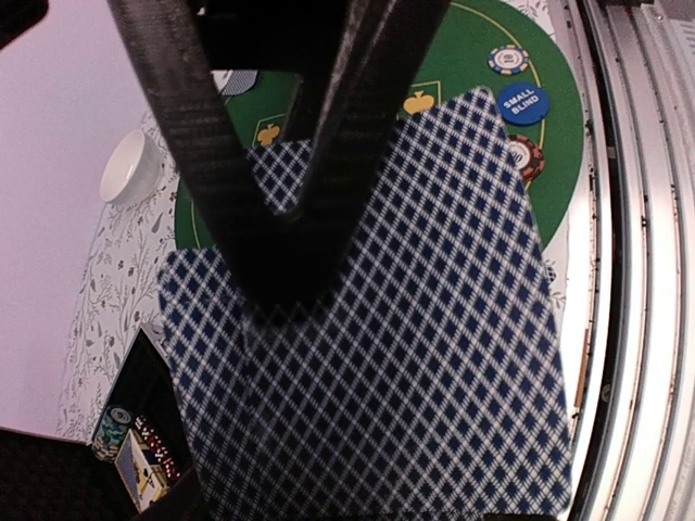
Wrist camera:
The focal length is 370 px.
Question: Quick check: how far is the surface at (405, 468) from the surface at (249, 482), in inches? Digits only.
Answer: 1.2

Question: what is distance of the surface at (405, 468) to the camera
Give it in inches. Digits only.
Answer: 2.4

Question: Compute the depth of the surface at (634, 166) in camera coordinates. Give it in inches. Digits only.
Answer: 8.7

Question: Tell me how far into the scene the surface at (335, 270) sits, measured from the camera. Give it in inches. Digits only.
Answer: 2.6

